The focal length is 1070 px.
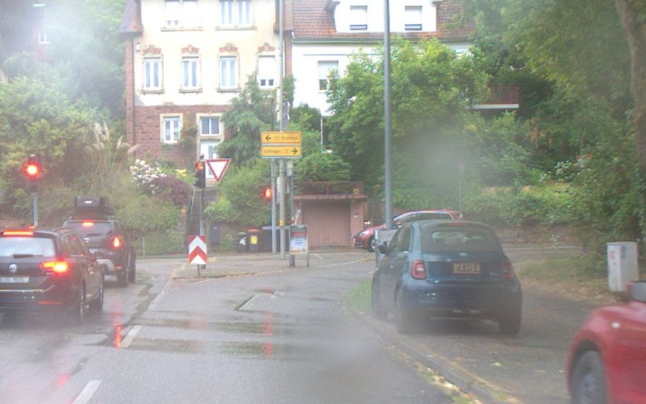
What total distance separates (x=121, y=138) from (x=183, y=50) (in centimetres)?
746

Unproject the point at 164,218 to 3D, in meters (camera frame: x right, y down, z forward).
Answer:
(-7.62, 0.78, 51.08)

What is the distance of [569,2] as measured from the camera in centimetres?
2685

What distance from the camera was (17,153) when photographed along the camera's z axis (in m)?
50.0

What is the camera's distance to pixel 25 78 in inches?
2036

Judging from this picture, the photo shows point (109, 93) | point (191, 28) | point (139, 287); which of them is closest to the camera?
point (139, 287)

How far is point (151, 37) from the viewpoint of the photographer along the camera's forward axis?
59111 millimetres

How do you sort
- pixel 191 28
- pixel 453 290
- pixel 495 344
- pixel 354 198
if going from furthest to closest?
pixel 191 28
pixel 354 198
pixel 453 290
pixel 495 344

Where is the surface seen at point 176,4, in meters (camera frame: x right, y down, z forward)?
(-8.16, -10.47, 59.44)

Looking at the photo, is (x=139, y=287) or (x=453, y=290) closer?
(x=453, y=290)

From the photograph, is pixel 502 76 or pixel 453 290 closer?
pixel 453 290

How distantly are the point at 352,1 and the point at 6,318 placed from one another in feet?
154

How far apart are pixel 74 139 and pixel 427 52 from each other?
1841cm

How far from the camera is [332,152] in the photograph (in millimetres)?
54864

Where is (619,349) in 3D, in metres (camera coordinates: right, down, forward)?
(2.03, 0.96, 7.48)

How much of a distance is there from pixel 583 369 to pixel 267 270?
76.6 ft

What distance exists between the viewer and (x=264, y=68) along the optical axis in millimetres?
59727

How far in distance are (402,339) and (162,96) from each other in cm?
4650

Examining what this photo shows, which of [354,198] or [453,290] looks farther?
[354,198]

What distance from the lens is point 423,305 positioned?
571 inches

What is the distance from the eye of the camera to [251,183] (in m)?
51.8

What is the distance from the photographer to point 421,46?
57.4m

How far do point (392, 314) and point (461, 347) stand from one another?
485cm
